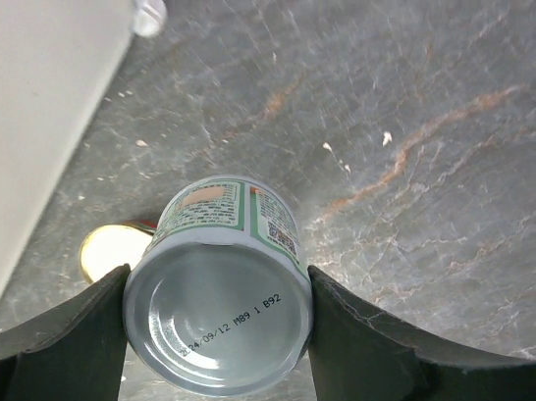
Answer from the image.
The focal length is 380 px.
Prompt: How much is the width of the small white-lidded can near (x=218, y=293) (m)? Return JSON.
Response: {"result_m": 0.058}

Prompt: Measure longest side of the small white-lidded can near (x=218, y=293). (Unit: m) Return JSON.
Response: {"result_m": 0.083}

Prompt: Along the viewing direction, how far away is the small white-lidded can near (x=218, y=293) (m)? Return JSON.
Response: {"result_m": 0.122}

